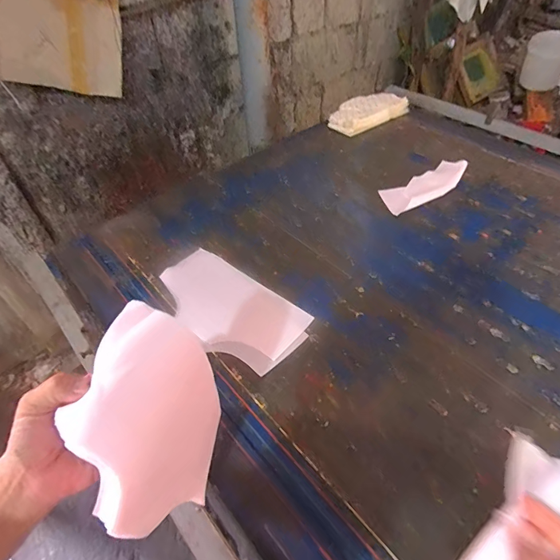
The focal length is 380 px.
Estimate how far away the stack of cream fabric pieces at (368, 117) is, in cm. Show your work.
Endpoints: (329, 128), (404, 97)
Real size ≈ 27.4 cm
Apparent size = √((404 − 329)² + (128 − 97)²) = 81 px
Depth = focal length × real size / apparent size = 380 × 27.4 / 81 = 128.5 cm
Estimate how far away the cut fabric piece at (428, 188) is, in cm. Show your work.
Endpoints: (383, 203), (467, 165)
Real size ≈ 24.3 cm
Apparent size = √((467 − 383)² + (203 − 165)²) = 92 px
Depth = focal length × real size / apparent size = 380 × 24.3 / 92 = 100.4 cm
